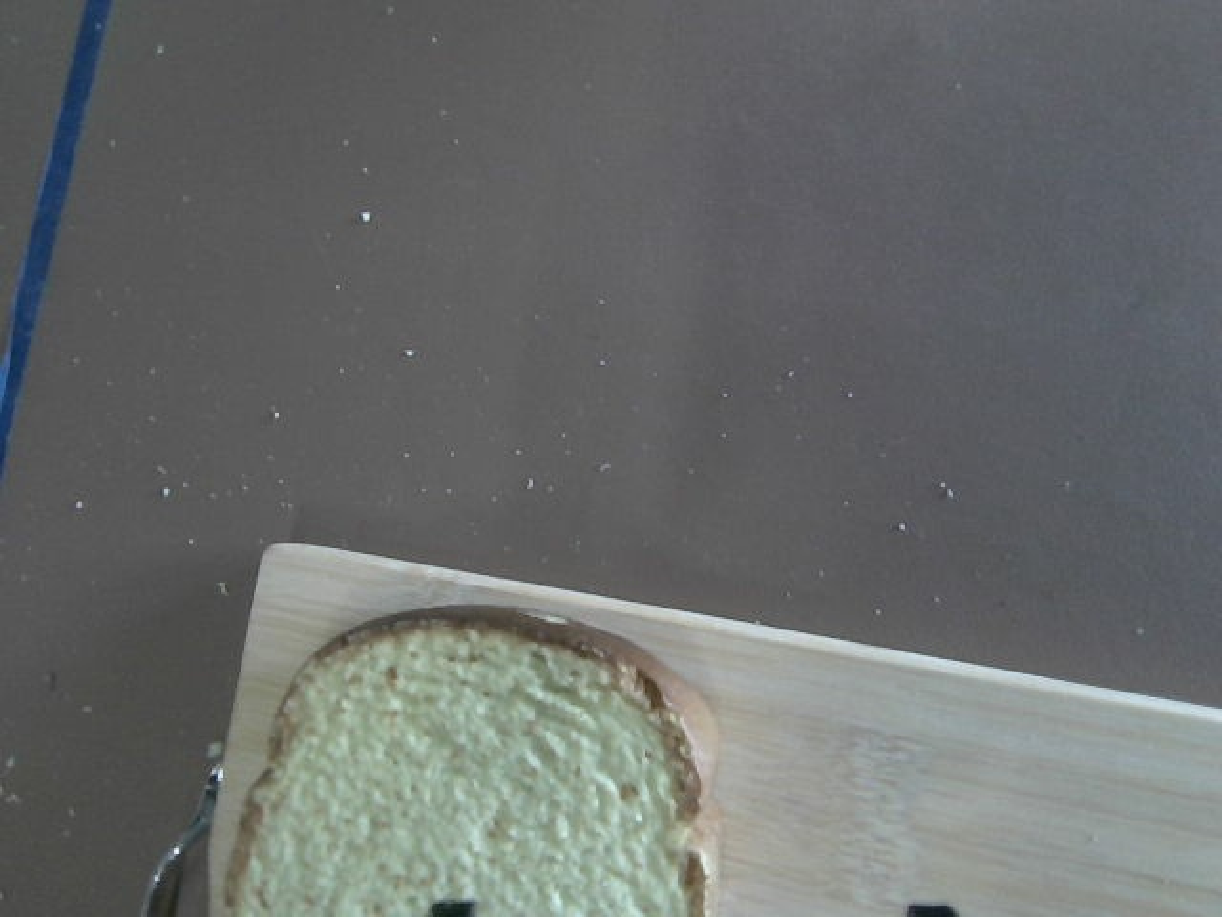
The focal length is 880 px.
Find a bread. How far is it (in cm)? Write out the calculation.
Position in the image: (510, 763)
Edges: (270, 762), (713, 762)
Size in the image = 713 − 270 = 443 px
Physical size ≈ 10.4 cm
Distance from the camera = focal length × physical size ÷ size in the image = 880 × 10.4 ÷ 443 = 20.7 cm
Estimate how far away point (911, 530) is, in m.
0.219
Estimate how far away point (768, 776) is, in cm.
20.6
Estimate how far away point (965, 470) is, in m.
0.218
